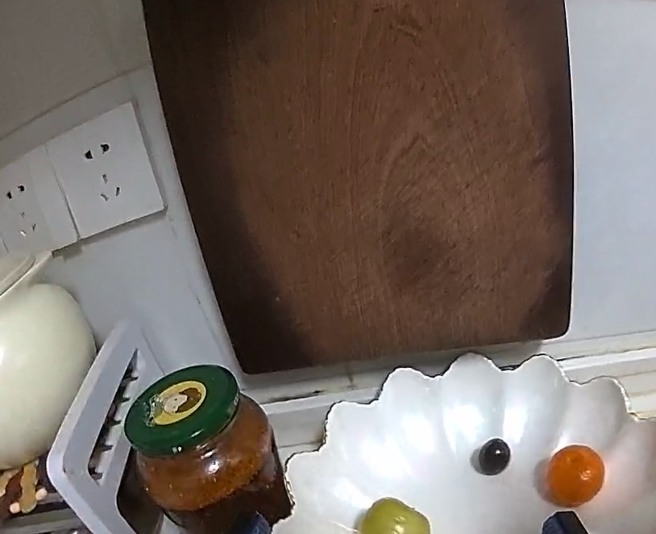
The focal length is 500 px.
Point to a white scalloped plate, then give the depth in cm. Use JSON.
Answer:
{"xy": [645, 481], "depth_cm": 27.3}

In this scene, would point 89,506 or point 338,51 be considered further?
point 338,51

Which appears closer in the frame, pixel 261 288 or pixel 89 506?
pixel 89 506

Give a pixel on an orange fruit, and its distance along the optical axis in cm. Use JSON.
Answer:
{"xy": [575, 477], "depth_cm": 29.4}

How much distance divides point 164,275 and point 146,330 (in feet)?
0.20

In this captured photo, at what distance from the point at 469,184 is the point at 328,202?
95mm

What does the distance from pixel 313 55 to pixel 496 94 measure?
117 mm

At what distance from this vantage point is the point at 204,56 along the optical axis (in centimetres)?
30.4

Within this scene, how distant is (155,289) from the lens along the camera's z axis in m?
0.41

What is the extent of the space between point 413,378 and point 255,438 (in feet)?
0.49

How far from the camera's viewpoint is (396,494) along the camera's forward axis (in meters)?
0.35

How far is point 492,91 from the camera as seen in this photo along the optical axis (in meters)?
0.30

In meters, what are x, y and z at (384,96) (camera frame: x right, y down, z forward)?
(0.032, -0.111, 0.306)

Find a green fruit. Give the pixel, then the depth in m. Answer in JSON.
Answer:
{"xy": [396, 531], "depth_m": 0.284}

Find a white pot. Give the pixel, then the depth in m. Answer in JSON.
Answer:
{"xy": [9, 376], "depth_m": 0.285}

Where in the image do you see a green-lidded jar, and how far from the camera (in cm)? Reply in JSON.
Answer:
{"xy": [206, 465], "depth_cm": 28.6}

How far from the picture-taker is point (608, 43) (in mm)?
296

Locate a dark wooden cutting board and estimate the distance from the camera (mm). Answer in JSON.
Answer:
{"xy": [363, 118], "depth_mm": 314}

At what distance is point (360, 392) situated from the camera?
0.44 metres

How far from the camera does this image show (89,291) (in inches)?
16.32

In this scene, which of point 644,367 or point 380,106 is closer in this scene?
point 380,106

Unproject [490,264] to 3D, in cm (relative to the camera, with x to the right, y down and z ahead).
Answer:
(11.5, -0.4, 34.4)

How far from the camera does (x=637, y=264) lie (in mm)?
364
